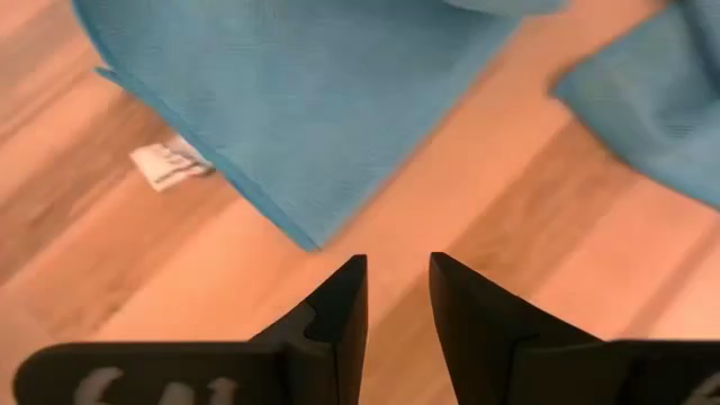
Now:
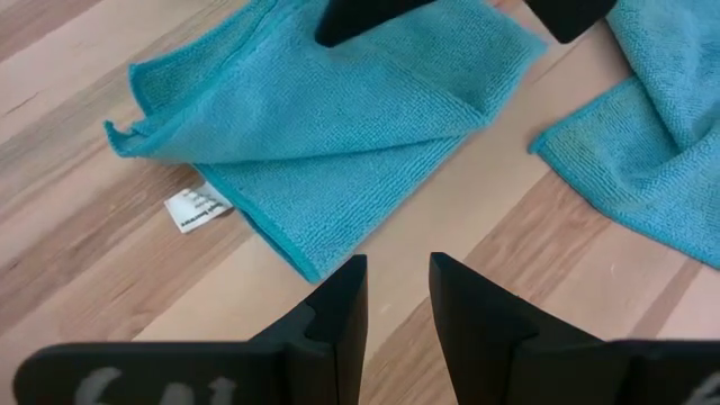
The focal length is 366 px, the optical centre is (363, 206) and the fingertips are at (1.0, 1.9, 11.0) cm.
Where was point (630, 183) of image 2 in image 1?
[665, 132]
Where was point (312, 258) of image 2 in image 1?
[306, 226]
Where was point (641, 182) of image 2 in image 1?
[679, 130]
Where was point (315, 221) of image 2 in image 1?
[308, 184]
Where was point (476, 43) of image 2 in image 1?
out of view
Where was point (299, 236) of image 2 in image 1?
[290, 203]
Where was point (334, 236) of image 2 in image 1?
[331, 201]
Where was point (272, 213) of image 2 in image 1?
[258, 176]
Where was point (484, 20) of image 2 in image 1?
out of view
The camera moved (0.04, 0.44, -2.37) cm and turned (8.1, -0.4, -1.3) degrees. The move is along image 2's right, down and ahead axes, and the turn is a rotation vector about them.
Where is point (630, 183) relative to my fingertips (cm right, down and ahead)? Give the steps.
In image 1: (665, 132)
Lens distortion: small
With the camera's turn undone = (665, 132) rotated by (-8.1, 0.4, 1.3) degrees = (665, 191)
Parallax in x = 665 - 630 = 35 px
Pixels from centre = 665 - 363 = 302 px
Depth = (focal length * move right - pixels from centre * move ahead) / parallax = (366 * 0.04 - 302 * (-2.37)) / 35 = (14.64 - (-715.74)) / 35 = 730.38 / 35 = 20.9 cm
Right of the camera ~ 15.5 cm
Down from the camera ~ -1.3 cm
Offset = (right, down, depth) - fingertips = (15.5, -1.3, 20.9) - (1.0, 1.9, 11.0) = (14.5, -3.2, 9.9) cm
Would closing now pinch that exact spot? no
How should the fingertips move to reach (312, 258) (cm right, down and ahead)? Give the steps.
In image 1: (306, 226)
Lens distortion: small
With the camera's turn undone = (306, 226) rotated by (-8.1, 0.4, 1.3) degrees = (307, 277)
Parallax in y = 277 - 258 = 19 px
Pixels from centre = 277 - 206 = 71 px
Depth = (focal length * move down - pixels from centre * move ahead) / parallax = (366 * 0.44 - 71 * (-2.37)) / 19 = (161.04 - (-168.27)) / 19 = 329.31 / 19 = 17.3 cm
Right of the camera = (x - centre x) * depth / focal length = (312 - 363) * 17.3 / 366 = -2.4 cm
Down from the camera = (y - centre y) * depth / focal length = (258 - 206) * 17.3 / 366 = 2.5 cm
Offset = (right, down, depth) - fingertips = (-2.4, 2.5, 17.3) - (1.0, 1.9, 11.0) = (-3.4, 0.6, 6.3) cm
Would closing now pinch that exact spot? no
